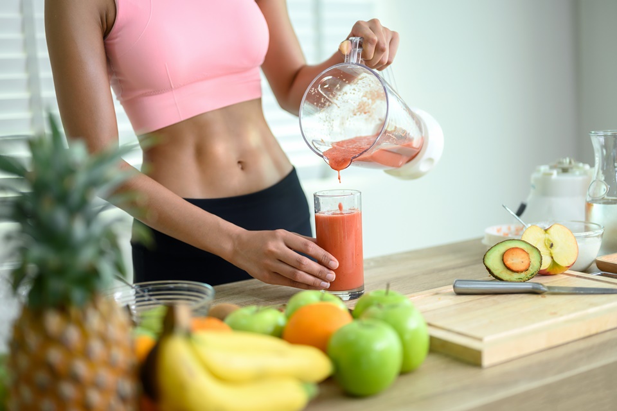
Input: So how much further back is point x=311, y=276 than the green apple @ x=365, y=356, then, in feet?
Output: 1.2
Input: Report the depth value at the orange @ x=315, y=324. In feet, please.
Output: 3.4
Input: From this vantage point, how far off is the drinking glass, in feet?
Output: 4.4
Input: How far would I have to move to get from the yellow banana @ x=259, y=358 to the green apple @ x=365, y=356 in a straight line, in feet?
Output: 0.4
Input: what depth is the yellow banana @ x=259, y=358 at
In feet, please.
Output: 3.0
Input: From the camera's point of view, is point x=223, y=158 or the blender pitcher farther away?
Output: point x=223, y=158
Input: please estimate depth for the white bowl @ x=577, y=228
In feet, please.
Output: 4.8
